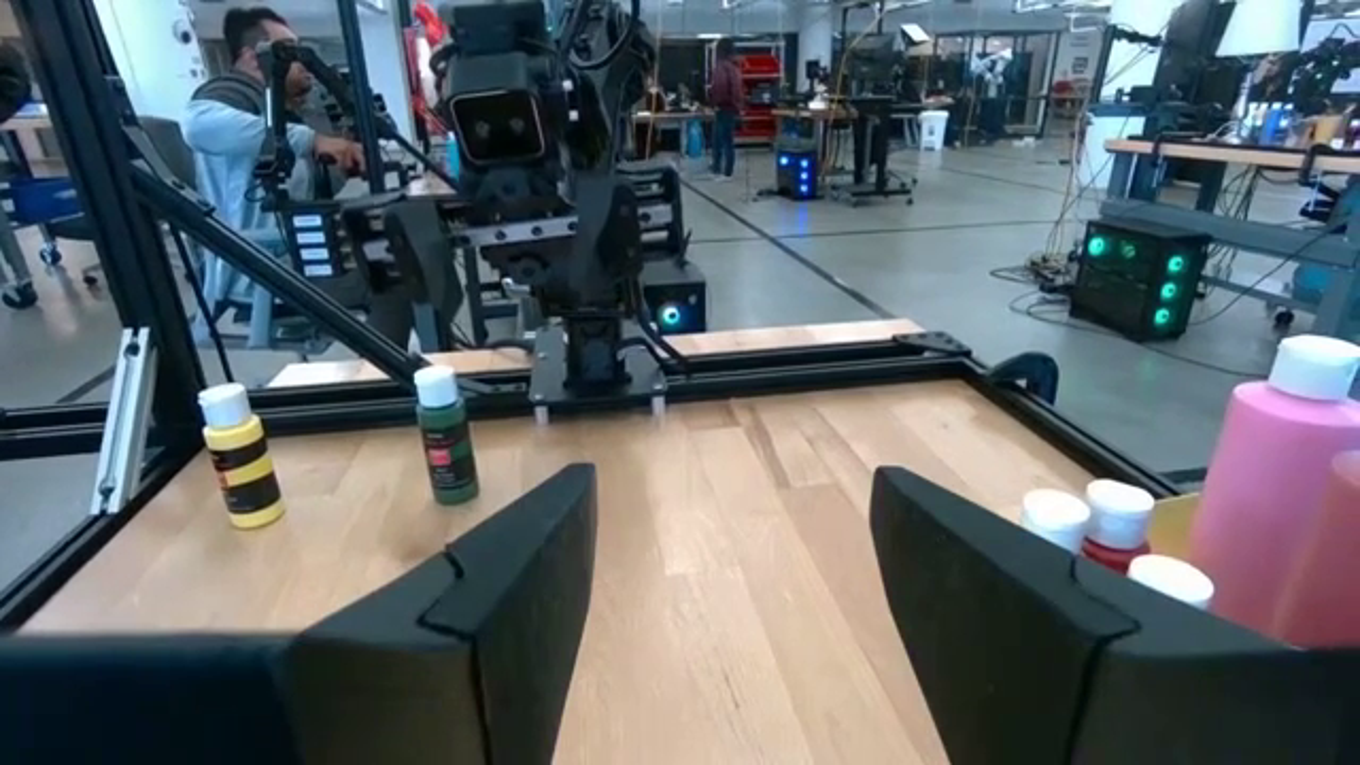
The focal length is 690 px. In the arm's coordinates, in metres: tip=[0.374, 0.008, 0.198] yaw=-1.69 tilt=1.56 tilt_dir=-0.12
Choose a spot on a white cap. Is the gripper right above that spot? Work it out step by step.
White cap: pixel (1314, 368)
Where the gripper would land: below the image
Offset right in the image: about 0.271 m
Offset up in the image: about 0.190 m
Image right, in the arm's axes = (cos(yaw), sin(yaw)) = (cos(-1.69), sin(-1.69)) = (-0.119, -0.993)
Image up, in the arm's axes = (-sin(yaw), cos(yaw)) = (0.993, -0.119)
Move = offset right * image right + offset up * image up = 0.271 * (-0.119, -0.993) + 0.190 * (0.993, -0.119) = (0.156, -0.292) m
New position = tip + move = (0.374, 0.008) + (0.156, -0.292) = (0.530, -0.284) m
Length of the move = sqrt(0.156^2 + (-0.292)^2) = 0.331 m
Lined up (within 0.02 m)? 0.331 >= 0.02, so no
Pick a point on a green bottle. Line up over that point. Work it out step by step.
Green bottle: pixel (440, 413)
Where the gripper would land: below the image
Offset right in the image: about -0.179 m
Offset up in the image: about 0.344 m
Image right, in the arm's axes = (cos(yaw), sin(yaw)) = (cos(-1.69), sin(-1.69)) = (-0.119, -0.993)
Image up, in the arm's axes = (-sin(yaw), cos(yaw)) = (0.993, -0.119)
Move = offset right * image right + offset up * image up = -0.179 * (-0.119, -0.993) + 0.344 * (0.993, -0.119) = (0.363, 0.137) m
New position = tip + move = (0.374, 0.008) + (0.363, 0.137) = (0.737, 0.145) m
Length of the move = sqrt(0.363^2 + 0.137^2) = 0.388 m
Lined up before moving (within 0.02 m)? 0.388 >= 0.02, so no
